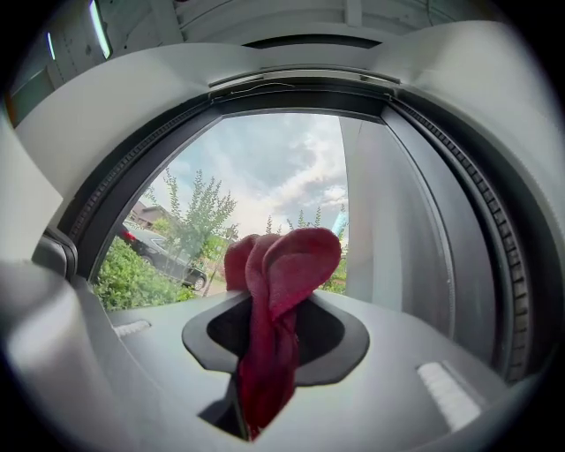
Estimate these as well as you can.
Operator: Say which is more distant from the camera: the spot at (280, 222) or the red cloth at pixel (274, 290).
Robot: the spot at (280, 222)
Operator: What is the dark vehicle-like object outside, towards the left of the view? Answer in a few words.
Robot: a parked car
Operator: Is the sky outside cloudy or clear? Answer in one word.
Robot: Cloudy
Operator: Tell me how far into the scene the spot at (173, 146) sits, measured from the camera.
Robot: 12.6 in
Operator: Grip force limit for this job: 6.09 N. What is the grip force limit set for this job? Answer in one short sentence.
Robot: The grip force limit is 6.09 N.
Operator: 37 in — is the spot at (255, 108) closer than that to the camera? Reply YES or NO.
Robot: YES
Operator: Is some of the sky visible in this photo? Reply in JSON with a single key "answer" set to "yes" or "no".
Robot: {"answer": "yes"}
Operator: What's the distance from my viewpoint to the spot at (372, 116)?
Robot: 13.7 in
